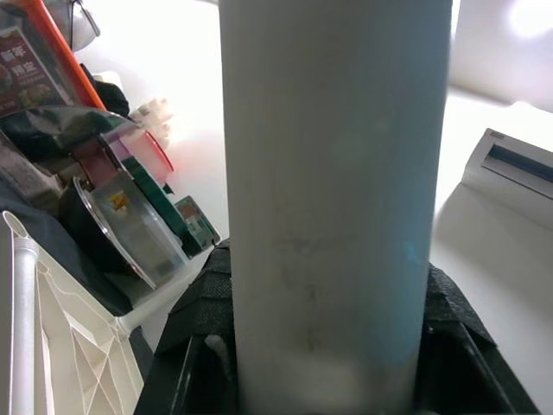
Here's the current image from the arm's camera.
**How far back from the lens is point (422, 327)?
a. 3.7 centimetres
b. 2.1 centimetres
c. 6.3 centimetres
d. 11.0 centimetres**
c

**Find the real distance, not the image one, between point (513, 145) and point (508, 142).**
1.7 centimetres

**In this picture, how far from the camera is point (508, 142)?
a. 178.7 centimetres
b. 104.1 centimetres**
b

